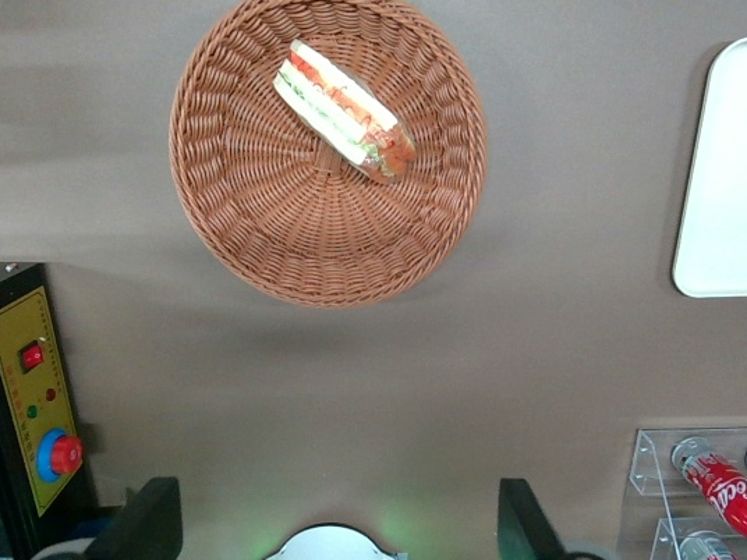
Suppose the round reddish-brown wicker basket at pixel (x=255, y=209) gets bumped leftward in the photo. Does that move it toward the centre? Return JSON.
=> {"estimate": "no"}
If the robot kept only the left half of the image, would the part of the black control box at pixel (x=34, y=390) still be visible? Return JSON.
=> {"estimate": "yes"}
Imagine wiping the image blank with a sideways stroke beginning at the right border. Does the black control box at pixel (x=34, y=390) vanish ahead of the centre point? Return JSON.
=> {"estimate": "no"}
